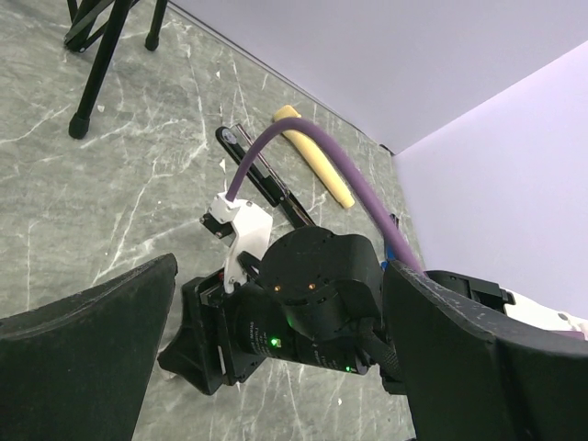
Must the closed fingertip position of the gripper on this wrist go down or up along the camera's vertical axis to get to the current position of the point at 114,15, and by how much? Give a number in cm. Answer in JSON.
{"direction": "up", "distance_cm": 21.0}

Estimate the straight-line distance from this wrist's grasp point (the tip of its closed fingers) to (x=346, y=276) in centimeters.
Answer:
6.5

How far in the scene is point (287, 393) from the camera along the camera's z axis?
452 mm

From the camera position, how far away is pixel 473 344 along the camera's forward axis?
7.5cm

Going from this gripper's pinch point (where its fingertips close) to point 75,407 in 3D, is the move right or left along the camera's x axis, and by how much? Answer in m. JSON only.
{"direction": "left", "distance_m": 0.044}

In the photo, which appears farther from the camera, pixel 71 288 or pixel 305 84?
pixel 305 84

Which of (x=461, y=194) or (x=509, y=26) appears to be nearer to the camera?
(x=509, y=26)

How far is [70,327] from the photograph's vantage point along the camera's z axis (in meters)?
0.080

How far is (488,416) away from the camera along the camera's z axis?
0.231 feet

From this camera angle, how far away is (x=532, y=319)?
0.244 metres

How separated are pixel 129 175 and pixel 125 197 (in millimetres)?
31

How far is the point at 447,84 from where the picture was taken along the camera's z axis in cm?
87.6

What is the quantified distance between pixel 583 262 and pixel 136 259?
32.52 inches

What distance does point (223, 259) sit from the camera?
1.548 ft

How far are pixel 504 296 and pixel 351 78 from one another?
70.4 cm

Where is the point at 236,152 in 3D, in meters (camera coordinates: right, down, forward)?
(-0.088, -0.110, 0.566)

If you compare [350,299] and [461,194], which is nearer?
[350,299]

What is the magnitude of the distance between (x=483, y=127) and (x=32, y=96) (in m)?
0.950

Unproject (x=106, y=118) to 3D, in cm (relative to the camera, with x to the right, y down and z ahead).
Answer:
(-22.8, -12.7, 43.5)

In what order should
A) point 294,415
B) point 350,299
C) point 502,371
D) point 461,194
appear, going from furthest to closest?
point 461,194 > point 294,415 > point 350,299 > point 502,371

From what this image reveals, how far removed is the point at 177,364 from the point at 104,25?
394 millimetres

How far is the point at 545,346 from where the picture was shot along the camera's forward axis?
6.4 centimetres

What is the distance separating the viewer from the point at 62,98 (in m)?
0.405

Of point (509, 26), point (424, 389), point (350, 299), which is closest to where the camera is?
point (424, 389)

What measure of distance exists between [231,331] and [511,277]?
744 millimetres

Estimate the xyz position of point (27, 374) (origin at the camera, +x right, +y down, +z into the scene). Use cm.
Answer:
(-5.0, 2.8, 6.7)

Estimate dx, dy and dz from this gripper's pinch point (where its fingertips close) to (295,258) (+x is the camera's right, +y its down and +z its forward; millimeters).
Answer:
(8, 5, 74)
